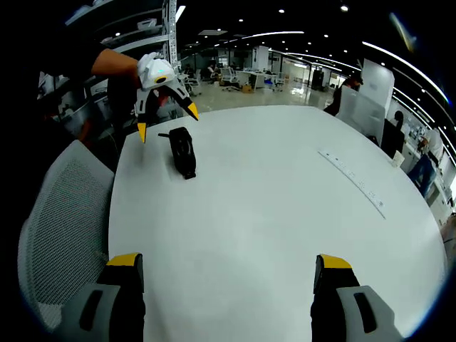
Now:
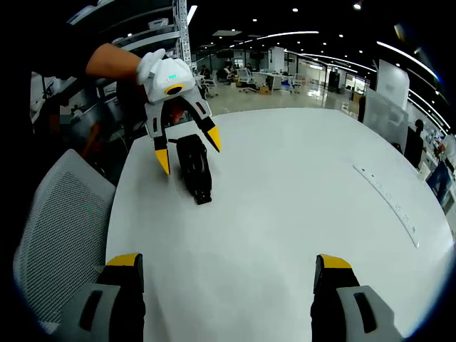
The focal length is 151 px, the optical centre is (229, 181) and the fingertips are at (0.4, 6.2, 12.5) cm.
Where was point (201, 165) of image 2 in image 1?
[188, 149]
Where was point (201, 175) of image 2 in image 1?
[188, 156]
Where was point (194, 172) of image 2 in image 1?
[183, 154]
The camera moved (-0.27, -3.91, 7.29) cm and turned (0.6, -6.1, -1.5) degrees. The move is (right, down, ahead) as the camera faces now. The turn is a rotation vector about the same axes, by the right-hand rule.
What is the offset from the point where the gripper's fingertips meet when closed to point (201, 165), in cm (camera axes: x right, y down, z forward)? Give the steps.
Match in image 1: (188, 149)
Lens distortion: too large to triangulate
Depth ≈ 24.6 cm
Right of the camera = (x − centre x) × depth ÷ focal length = (201 − 229) × 24.6 ÷ 151 = -4.6 cm
Down from the camera = (y − centre y) × depth ÷ focal length = (165 − 181) × 24.6 ÷ 151 = -2.6 cm
Offset = (right, down, depth) − fingertips = (-4.6, -2.6, 24.6) − (0.4, 6.2, 12.5) = (-5.0, -8.8, 12.1) cm
Between the fingers? no
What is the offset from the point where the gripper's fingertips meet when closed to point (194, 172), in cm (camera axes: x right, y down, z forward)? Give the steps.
Match in image 1: (183, 154)
Lens distortion: small
With the camera's turn undone = (183, 154) rotated by (-0.6, 6.1, 1.5) degrees = (201, 155)
Disparity in y = 155 − 172 = -17 px
Pixels from centre = 155 − 181 = -26 px
Depth = (focal length × move down − pixels from centre × move ahead) ÷ disparity = (151 × (-3.91) − (-26) × 7.29) ÷ (-17) = (-590.41 − (-189.54)) ÷ (-17) = -400.87 ÷ (-17) = 23.6 cm
Right of the camera = (x − centre x) × depth ÷ focal length = (194 − 229) × 23.6 ÷ 151 = -5.5 cm
Down from the camera = (y − centre y) × depth ÷ focal length = (172 − 181) × 23.6 ÷ 151 = -1.4 cm
Offset = (right, down, depth) − fingertips = (-5.5, -1.4, 23.6) − (0.4, 6.2, 12.5) = (-5.9, -7.6, 11.1) cm
Between the fingers? no
